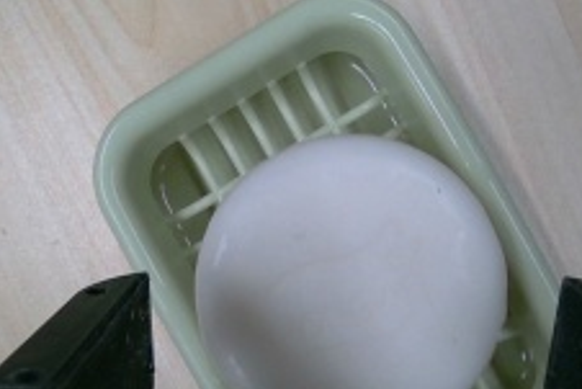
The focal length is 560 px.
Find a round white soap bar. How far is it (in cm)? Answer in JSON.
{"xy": [348, 287], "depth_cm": 11.1}
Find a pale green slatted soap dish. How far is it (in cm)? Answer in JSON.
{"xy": [137, 150], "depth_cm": 13.6}
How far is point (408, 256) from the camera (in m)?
0.11
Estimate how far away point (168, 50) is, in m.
0.16
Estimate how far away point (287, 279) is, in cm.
11.2
